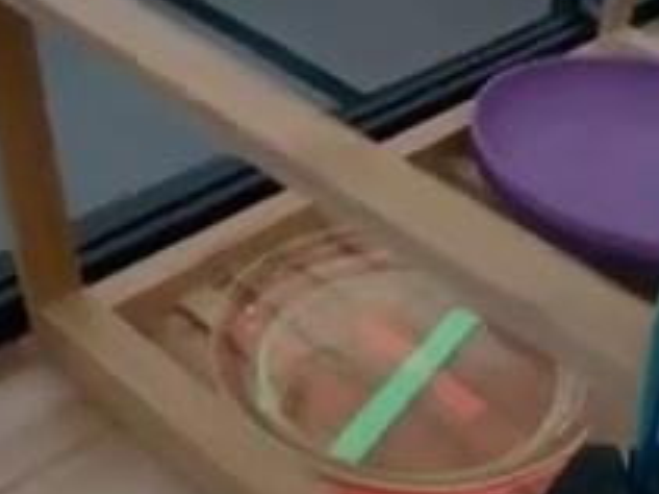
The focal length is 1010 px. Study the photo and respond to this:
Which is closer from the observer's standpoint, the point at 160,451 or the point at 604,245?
the point at 160,451

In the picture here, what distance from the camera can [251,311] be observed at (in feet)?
1.46

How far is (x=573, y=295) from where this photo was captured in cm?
20.3

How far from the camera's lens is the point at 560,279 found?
206mm

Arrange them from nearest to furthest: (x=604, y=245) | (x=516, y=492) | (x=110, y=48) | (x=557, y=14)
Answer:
(x=110, y=48) < (x=516, y=492) < (x=604, y=245) < (x=557, y=14)

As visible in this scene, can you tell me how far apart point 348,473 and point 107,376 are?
0.311ft

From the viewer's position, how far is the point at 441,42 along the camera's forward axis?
8.683 ft

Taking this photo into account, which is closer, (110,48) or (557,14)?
(110,48)

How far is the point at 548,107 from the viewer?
0.55 meters

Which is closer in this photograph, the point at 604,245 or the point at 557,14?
the point at 604,245

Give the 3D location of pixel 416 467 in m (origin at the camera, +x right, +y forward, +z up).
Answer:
(0.033, 0.375, -0.082)

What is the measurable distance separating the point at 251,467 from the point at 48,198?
0.12 metres

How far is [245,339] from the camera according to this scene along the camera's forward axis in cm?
43.2

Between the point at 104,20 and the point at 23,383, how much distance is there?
0.18 metres

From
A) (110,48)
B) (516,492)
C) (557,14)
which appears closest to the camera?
(110,48)

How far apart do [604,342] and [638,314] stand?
0.037 ft

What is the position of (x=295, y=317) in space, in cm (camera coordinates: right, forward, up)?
(-1.3, 44.2, -3.0)

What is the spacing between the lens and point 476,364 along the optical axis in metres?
0.42

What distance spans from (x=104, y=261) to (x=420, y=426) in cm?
15.8

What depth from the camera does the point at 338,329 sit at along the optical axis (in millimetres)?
435

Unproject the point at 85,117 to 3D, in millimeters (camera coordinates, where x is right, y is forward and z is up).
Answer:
(-451, 2109, 244)

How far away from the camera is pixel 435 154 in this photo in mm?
542

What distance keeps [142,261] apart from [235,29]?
7.456 ft
